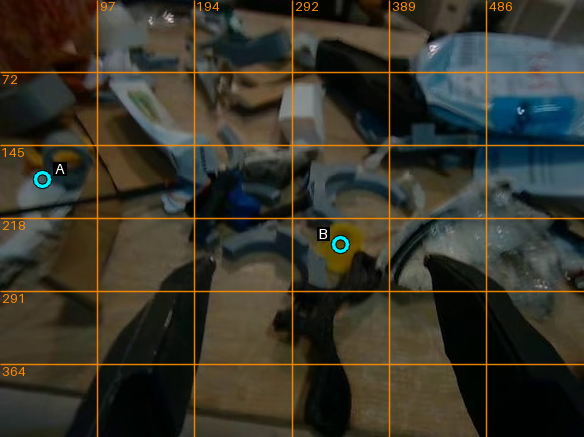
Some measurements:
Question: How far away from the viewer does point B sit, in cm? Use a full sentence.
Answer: In this image, the depth of point B is roughly 21.8 centimeters.

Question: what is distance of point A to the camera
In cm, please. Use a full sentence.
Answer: In this image, the depth of point A is roughly 23.8 centimeters.

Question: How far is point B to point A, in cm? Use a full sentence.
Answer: The estimated distance from point A to point B is 19.2 centimeters.

